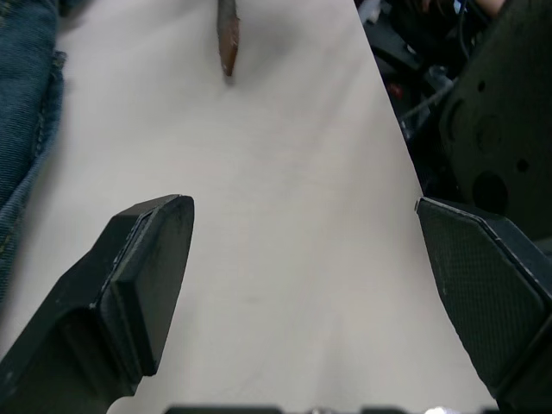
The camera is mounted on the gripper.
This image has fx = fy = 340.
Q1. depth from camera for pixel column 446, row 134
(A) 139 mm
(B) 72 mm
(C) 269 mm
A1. C

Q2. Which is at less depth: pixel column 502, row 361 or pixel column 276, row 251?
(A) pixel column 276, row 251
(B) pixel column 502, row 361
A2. B

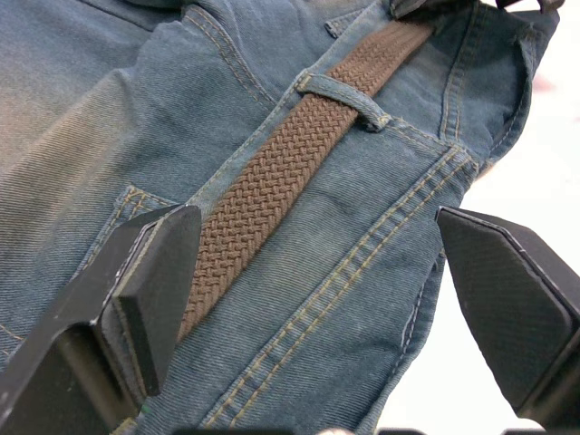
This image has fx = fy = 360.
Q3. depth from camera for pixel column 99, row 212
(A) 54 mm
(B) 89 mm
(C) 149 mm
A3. C

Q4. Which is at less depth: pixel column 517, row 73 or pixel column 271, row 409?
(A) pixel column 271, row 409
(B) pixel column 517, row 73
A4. A

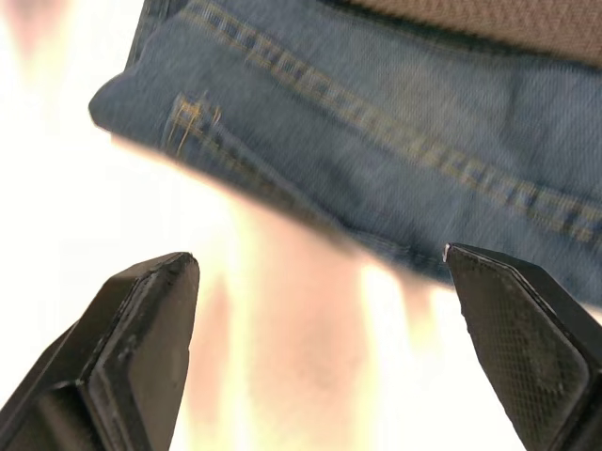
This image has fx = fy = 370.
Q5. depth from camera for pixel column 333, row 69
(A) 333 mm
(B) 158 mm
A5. B

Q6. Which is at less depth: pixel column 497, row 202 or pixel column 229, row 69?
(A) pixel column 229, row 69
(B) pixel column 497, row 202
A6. B

